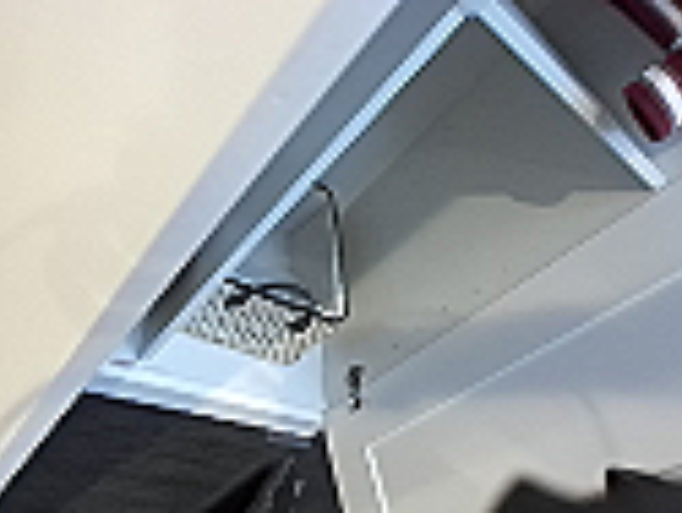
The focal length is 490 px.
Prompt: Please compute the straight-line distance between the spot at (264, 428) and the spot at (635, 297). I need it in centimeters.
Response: 72.1 cm

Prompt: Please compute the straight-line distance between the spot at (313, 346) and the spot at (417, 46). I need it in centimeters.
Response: 69.2 cm

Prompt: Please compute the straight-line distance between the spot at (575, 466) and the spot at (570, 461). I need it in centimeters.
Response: 0.9 cm

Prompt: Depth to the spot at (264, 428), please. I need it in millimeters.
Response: 996 mm

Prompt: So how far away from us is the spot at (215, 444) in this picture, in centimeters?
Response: 91.2 cm

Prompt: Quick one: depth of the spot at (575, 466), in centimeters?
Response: 61.1 cm

